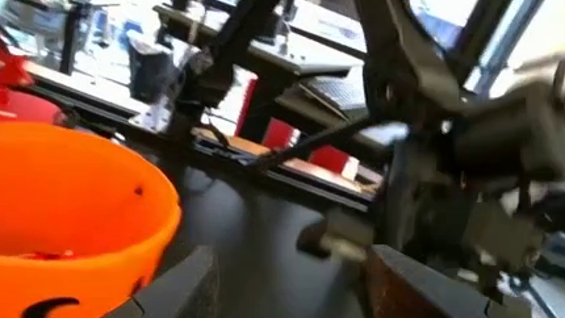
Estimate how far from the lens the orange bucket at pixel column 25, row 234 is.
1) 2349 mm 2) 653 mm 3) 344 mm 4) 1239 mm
3

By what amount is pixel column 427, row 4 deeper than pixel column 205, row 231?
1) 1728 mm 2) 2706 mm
2

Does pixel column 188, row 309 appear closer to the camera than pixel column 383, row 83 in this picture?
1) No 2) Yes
2

